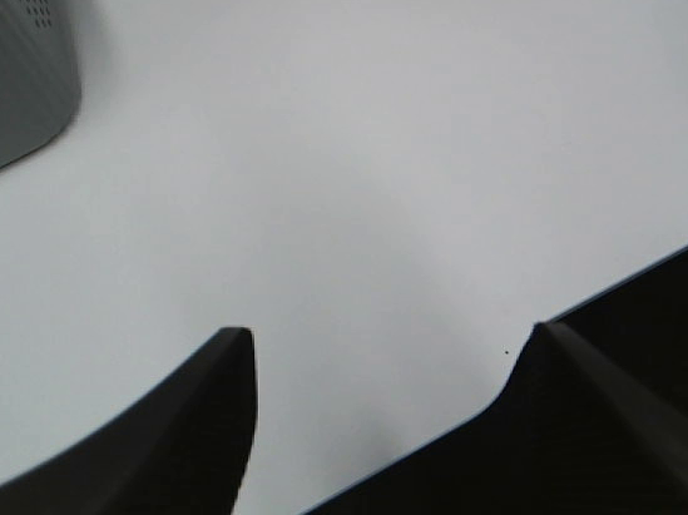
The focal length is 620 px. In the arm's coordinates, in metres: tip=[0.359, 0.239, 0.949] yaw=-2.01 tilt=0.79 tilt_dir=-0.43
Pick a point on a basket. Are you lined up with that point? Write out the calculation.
Basket: at (28, 46)
Spot straight below the gripper: (384, 444)
Gap right in the image ≈ -0.198 m
Gap up in the image ≈ 0.202 m
Image right, in the arm's axes = (cos(yaw), sin(yaw)) = (cos(-2.01), sin(-2.01)) = (-0.425, -0.905)
Image up, in the arm's axes = (-sin(yaw), cos(yaw)) = (0.905, -0.425)
Move = gap right · image right + gap up · image up = -0.198 · (-0.425, -0.905) + 0.202 · (0.905, -0.425) = (0.267, 0.093) m
Goal = tip + move = (0.359, 0.239) + (0.267, 0.093) = (0.626, 0.332) m
Length of the move = √(0.267² + 0.093²) = 0.283 m
Lined up (within 0.02 m)? 0.283 ≥ 0.02, so no
